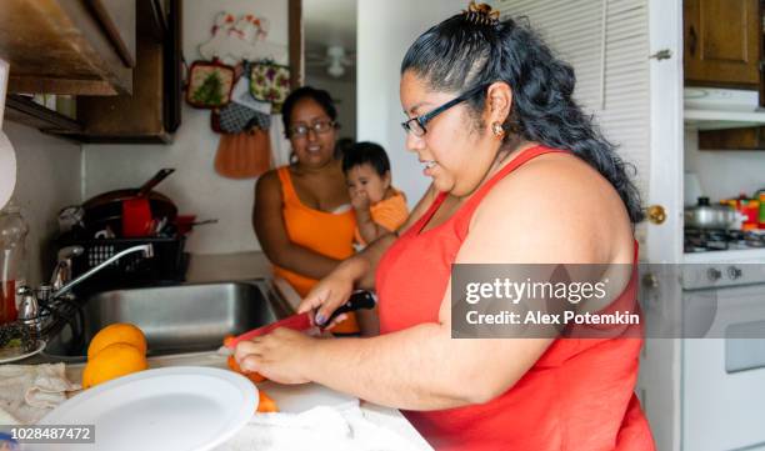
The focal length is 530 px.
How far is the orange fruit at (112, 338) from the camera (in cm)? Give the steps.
Endpoints: (87, 348), (146, 342)
Physical span ≈ 10.5 cm
Span in pixels = sqrt((146 - 87)^2 + (348 - 342)^2) = 59 px
Distance = focal length * physical span / span in pixels = 530 * 10.5 / 59 = 94.3 cm
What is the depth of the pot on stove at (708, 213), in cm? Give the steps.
Endpoints: (683, 215), (739, 215)
Physical span ≈ 26.4 cm
Span in pixels = 739 - 683 = 56 px
Distance = focal length * physical span / span in pixels = 530 * 26.4 / 56 = 249.9 cm
